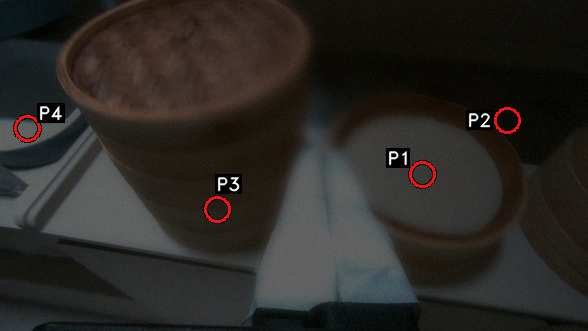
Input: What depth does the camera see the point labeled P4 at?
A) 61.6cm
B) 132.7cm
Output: A) 61.6cm
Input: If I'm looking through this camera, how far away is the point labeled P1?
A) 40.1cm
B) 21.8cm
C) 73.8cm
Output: A) 40.1cm
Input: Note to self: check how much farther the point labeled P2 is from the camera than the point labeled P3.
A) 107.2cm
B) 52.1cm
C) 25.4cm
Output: C) 25.4cm
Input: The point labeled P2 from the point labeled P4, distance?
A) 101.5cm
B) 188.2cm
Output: A) 101.5cm
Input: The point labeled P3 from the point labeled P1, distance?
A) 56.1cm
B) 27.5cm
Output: B) 27.5cm
